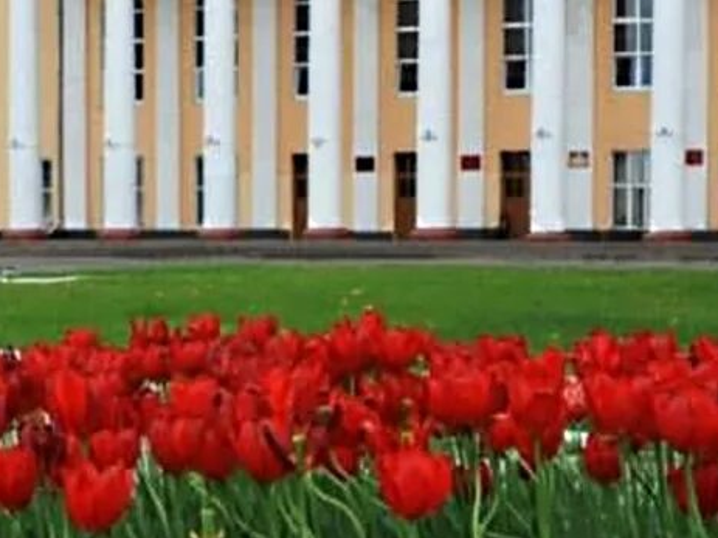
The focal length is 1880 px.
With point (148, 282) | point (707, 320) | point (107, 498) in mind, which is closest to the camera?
point (107, 498)

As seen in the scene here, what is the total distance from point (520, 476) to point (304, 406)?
666 millimetres

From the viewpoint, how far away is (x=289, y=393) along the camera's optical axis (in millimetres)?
3586

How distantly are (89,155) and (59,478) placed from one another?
157ft

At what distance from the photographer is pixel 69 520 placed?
3573 millimetres

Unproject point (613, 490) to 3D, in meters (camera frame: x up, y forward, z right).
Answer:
(-0.48, 4.14, 0.55)

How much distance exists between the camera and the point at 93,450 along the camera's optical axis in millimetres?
3579

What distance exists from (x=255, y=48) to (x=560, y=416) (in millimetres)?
46094

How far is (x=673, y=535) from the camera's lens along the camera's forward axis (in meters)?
3.89

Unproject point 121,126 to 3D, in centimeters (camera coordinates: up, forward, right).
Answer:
(374, 4901, -620)

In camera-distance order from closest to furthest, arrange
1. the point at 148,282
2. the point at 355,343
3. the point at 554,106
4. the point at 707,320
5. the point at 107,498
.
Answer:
the point at 107,498
the point at 355,343
the point at 707,320
the point at 148,282
the point at 554,106

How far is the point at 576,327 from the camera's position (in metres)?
16.3

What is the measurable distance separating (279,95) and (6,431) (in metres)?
45.2

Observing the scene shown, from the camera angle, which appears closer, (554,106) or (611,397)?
(611,397)

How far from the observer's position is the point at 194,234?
49113mm

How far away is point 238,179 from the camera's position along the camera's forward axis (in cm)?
4918

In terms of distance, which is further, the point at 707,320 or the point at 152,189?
the point at 152,189

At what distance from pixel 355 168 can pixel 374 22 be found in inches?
147

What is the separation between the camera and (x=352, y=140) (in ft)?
159

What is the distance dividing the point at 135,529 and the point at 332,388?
74 cm

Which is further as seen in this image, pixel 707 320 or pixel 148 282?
pixel 148 282

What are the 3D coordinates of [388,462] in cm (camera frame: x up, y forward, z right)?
(-32, 309, 5)

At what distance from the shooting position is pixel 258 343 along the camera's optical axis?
5.22 meters
